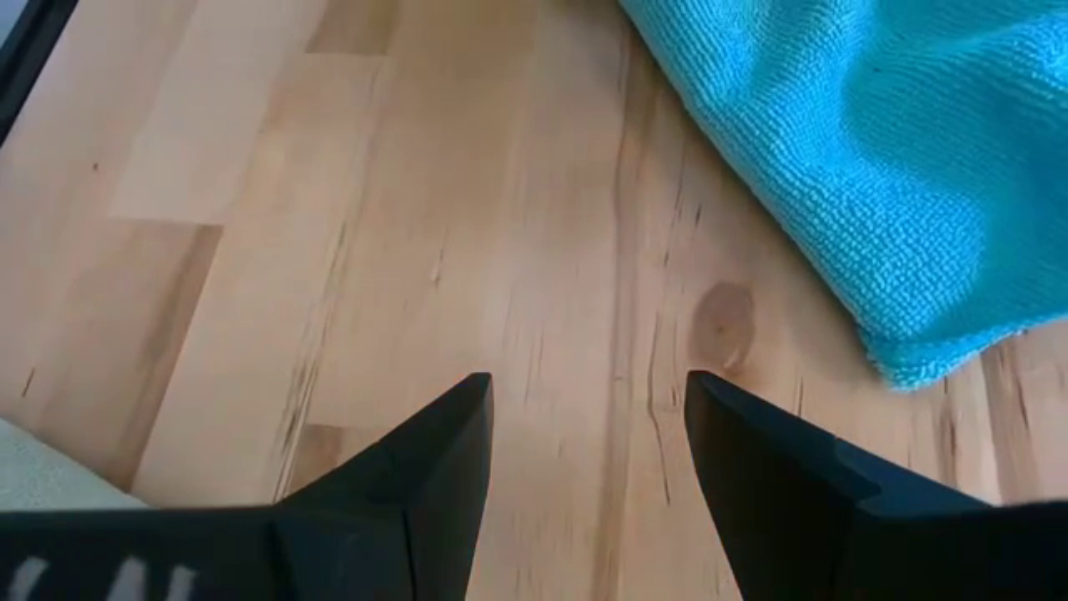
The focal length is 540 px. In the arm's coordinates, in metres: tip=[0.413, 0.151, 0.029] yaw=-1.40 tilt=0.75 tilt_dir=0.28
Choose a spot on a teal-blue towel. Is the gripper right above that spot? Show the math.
Teal-blue towel: at (876, 107)
Going straight down, the gripper lands at: (598, 423)
Error right in the picture ≈ 0.086 m
Error up in the picture ≈ 0.089 m
Picture right, in the arm's axes = (cos(yaw), sin(yaw)) = (cos(-1.40), sin(-1.40)) = (0.170, -0.985)
Picture up, in the arm's axes = (-sin(yaw), cos(yaw)) = (0.985, 0.170)
Move = error right · picture right + error up · picture up = 0.086 · (0.170, -0.985) + 0.089 · (0.985, 0.170) = (0.102, -0.070) m
New position = tip + move = (0.413, 0.151) + (0.102, -0.070) = (0.515, 0.081) m
Length of the move = √(0.102² + (-0.070)²) = 0.124 m
Lined up (within 0.02 m)? 0.124 ≥ 0.02, so no
